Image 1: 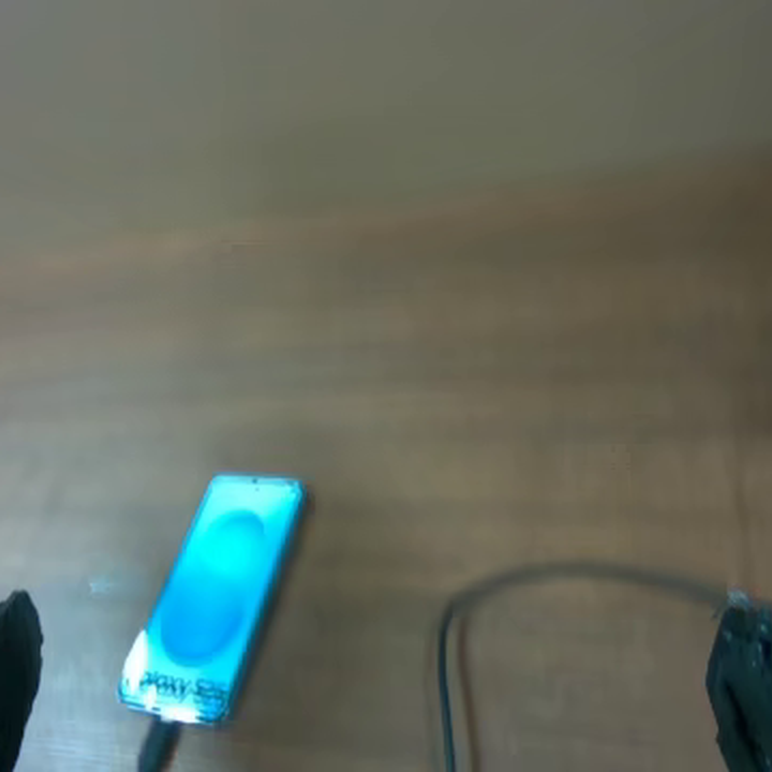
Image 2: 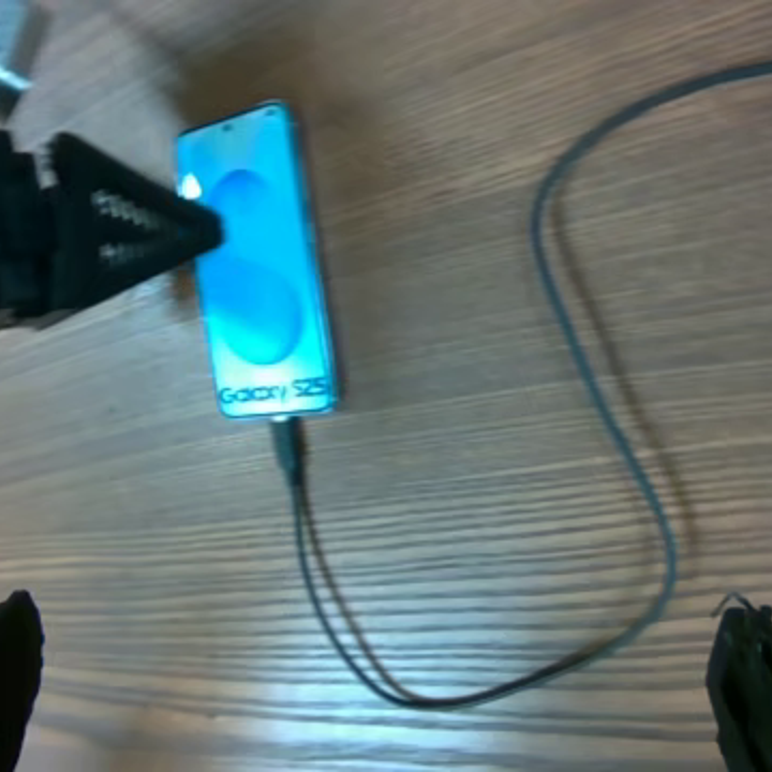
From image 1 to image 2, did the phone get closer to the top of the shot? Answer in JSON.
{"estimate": "yes"}
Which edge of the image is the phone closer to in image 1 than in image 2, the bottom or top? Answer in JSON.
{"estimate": "bottom"}
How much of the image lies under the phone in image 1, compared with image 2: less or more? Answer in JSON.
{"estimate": "less"}
